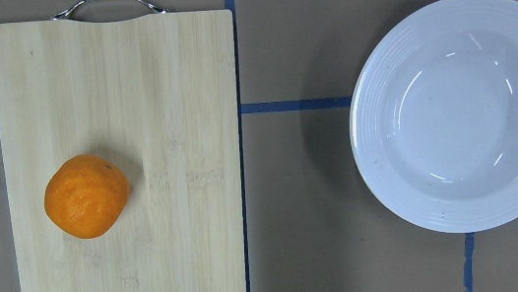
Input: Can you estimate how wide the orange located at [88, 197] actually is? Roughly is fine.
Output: 3 inches
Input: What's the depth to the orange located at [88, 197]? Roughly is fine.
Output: 16 inches
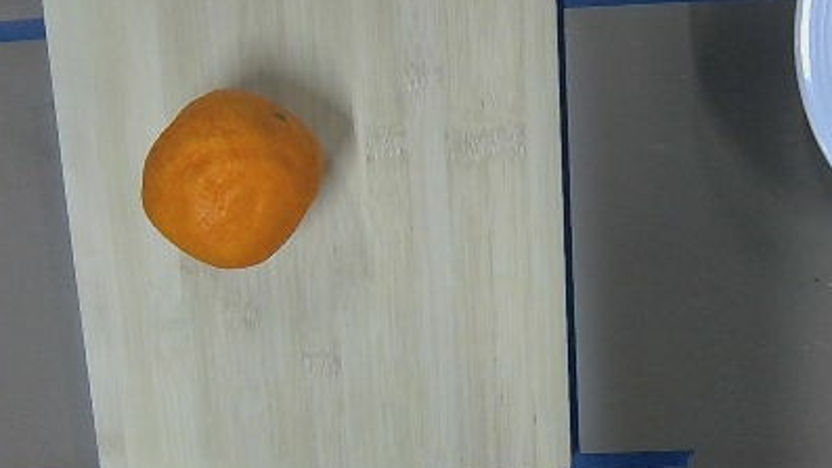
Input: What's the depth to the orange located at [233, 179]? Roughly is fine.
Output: 16 inches
